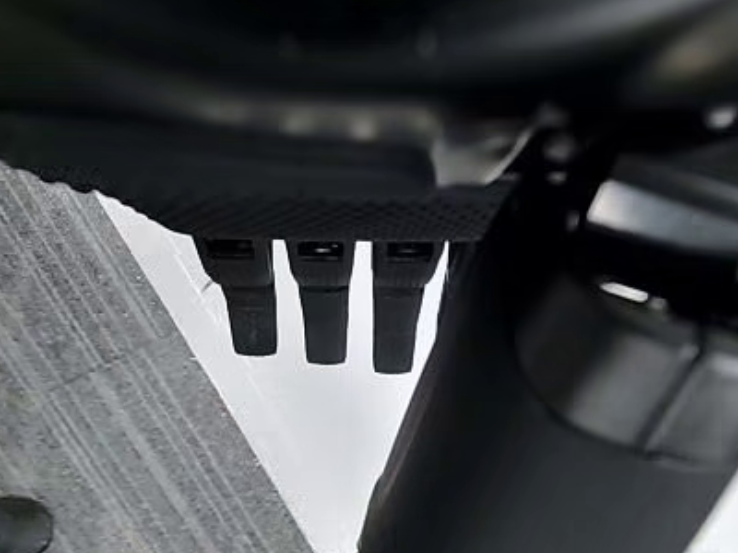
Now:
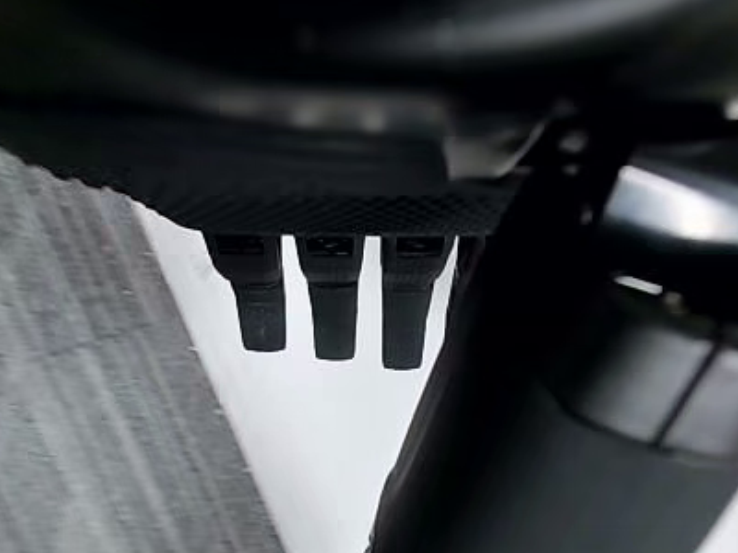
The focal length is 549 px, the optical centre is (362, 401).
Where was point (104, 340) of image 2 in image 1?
[111, 362]
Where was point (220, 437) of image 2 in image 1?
[229, 440]
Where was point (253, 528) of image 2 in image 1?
[271, 518]
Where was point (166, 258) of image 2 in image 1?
[159, 282]
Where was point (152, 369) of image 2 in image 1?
[158, 385]
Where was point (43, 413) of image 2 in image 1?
[66, 438]
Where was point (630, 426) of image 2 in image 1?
on the gripper
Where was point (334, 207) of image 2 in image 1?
on the gripper
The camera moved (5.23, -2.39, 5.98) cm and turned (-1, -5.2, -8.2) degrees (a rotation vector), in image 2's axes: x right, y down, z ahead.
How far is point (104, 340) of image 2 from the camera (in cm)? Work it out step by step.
In image 1: (111, 362)
Lens distortion: small
With the camera's turn undone = (111, 362) rotated by (1, 5.2, 8.2) degrees = (177, 323)
Parallax in x = 177 - 104 = 73 px
Pixels from centre = 177 - 362 = -185 px
Depth = (focal length · move right - pixels from centre · move ahead) / parallax = (549 · 5.23 - (-185) · 5.98) / 73 = (2871.27 - (-1106.3)) / 73 = 3977.57 / 73 = 54.5 cm
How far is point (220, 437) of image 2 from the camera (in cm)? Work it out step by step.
In image 1: (229, 440)
Lens distortion: small
With the camera's turn undone = (229, 440) rotated by (1, 5.2, 8.2) degrees = (277, 414)
Parallax in x = 277 - 220 = 57 px
Pixels from centre = 277 - 362 = -85 px
Depth = (focal length · move right - pixels from centre · move ahead) / parallax = (549 · 5.23 - (-85) · 5.98) / 57 = (2871.27 - (-508.3)) / 57 = 3379.57 / 57 = 59.3 cm
